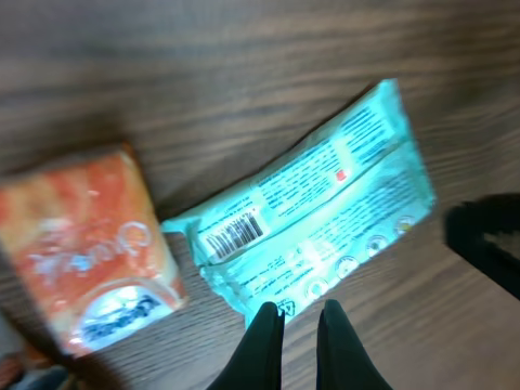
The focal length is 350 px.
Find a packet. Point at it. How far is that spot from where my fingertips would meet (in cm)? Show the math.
Where the fingertips would meet: pixel (291, 320), depth: about 9.5 cm
Packet: pixel (301, 222), depth: about 16.9 cm
Ahead = object depth - fingertip depth = 16.9 - 9.5 = 7.4 cm
Right of the fingertips: about 0.4 cm
Down from the fingertips: about -2.1 cm
Total distance = sqrt(ahead^2 + right^2 + down^2) = sqrt(7.4^2 + 0.4^2 + (-2.1)^2) = 7.7 cm
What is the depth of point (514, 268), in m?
0.113
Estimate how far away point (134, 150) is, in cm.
15.5
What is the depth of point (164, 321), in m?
0.181
